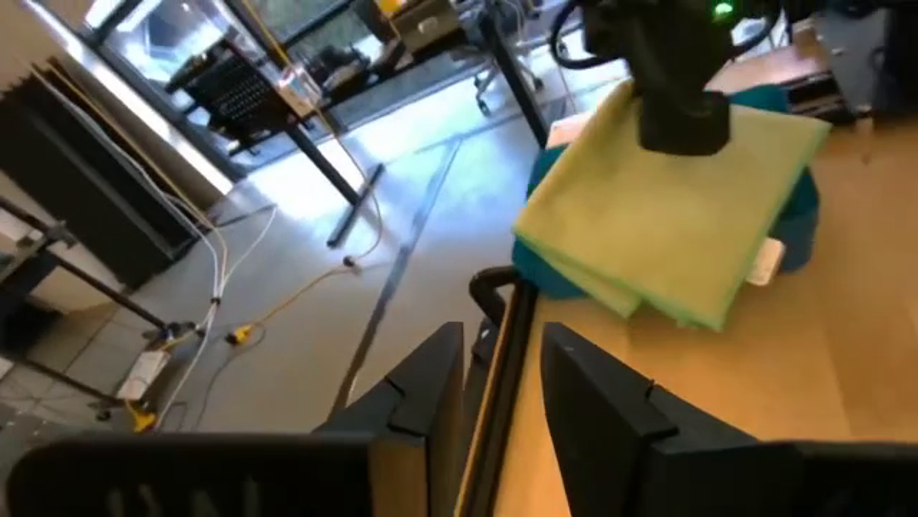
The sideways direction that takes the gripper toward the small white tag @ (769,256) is right.
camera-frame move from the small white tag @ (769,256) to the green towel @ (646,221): 79 millimetres to the left, 28 millimetres up and 30 millimetres forward
